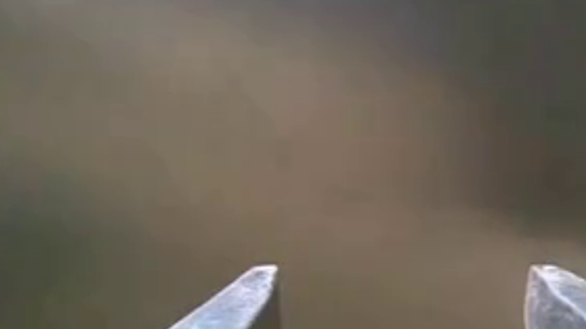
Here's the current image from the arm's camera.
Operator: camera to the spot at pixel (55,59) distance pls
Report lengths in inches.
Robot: From where the picture was taken, the spot at pixel (55,59) is about 12.0 in away.
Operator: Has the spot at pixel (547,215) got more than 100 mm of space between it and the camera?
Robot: Yes
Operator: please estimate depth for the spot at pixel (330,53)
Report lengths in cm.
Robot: In this image, the depth of the spot at pixel (330,53) is roughly 26.0 cm.
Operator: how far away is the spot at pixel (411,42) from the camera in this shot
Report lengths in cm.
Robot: Looking through the camera, the spot at pixel (411,42) is about 24.8 cm away.
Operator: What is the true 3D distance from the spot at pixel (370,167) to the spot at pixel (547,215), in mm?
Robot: The actual distance between the spot at pixel (370,167) and the spot at pixel (547,215) is close to 67 mm.
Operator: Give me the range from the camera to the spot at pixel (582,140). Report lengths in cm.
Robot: The spot at pixel (582,140) appears at a camera distance of 22.9 cm.
